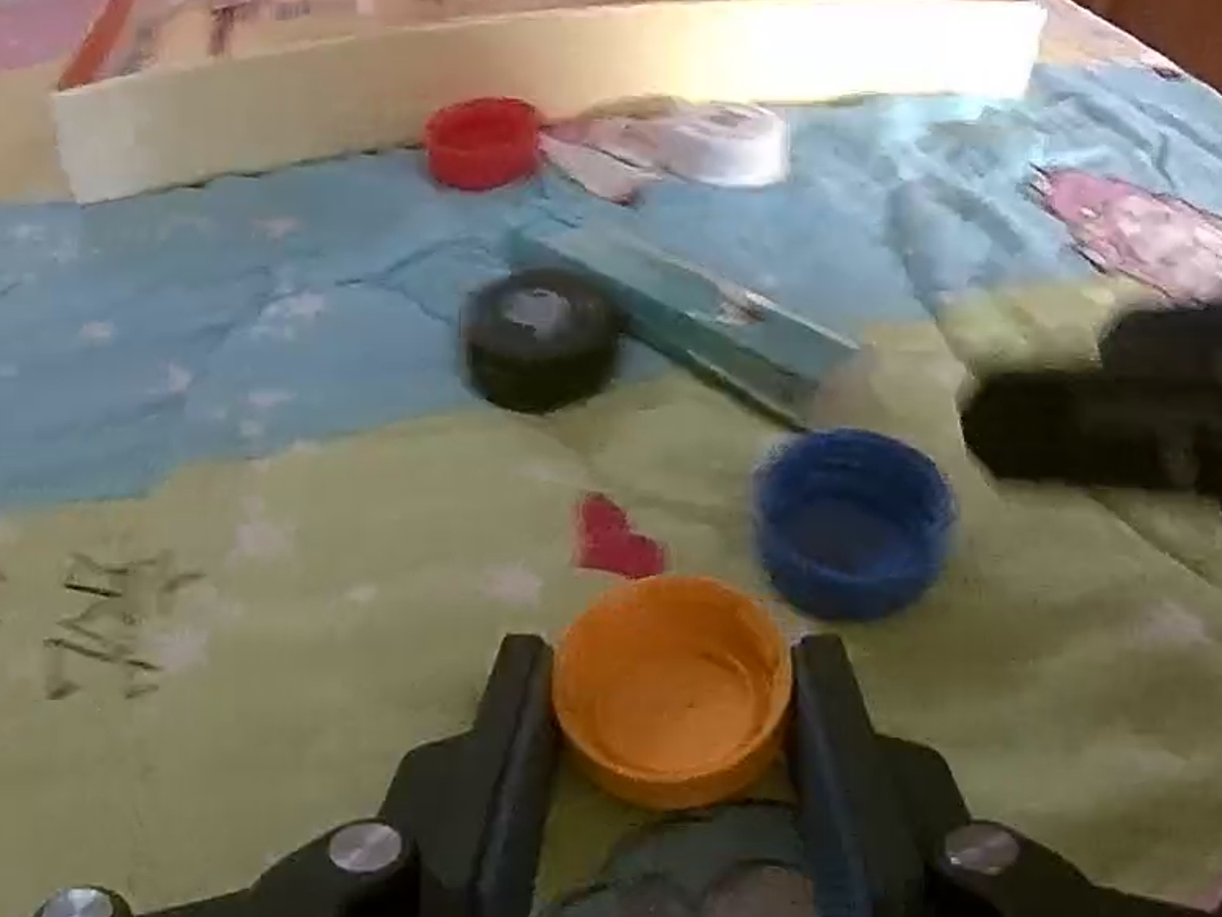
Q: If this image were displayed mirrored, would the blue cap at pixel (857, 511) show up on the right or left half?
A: left
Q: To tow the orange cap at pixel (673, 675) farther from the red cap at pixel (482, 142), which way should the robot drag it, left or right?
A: right
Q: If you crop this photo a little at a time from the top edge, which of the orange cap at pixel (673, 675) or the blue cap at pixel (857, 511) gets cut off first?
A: the blue cap
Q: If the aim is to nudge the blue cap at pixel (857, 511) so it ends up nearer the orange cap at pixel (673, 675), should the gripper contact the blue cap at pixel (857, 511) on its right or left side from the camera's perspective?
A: right
